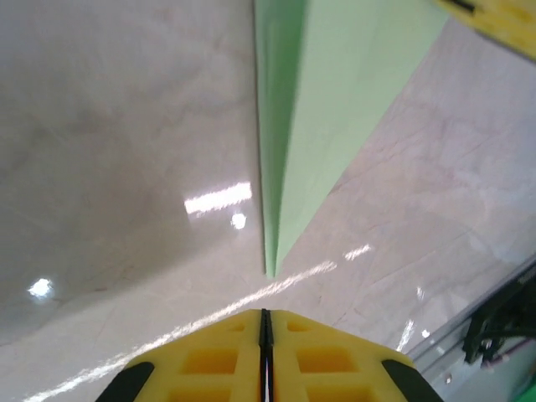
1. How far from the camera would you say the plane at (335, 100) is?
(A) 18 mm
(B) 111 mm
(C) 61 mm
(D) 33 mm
B
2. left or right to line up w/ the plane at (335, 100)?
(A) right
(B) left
A
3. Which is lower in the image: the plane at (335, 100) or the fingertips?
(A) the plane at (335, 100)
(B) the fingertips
B
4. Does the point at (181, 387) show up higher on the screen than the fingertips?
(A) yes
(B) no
B
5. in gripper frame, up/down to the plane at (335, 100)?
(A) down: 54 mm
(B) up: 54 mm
B
